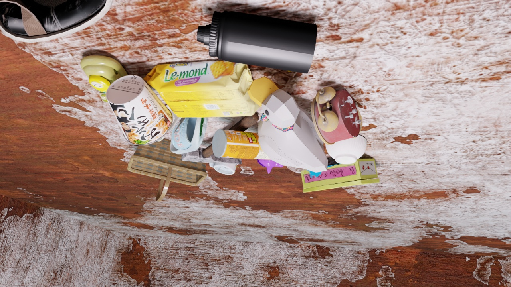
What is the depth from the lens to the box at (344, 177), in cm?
118.5
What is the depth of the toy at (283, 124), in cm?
84.4
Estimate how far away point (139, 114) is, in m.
0.761
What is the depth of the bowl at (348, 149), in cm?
105.4
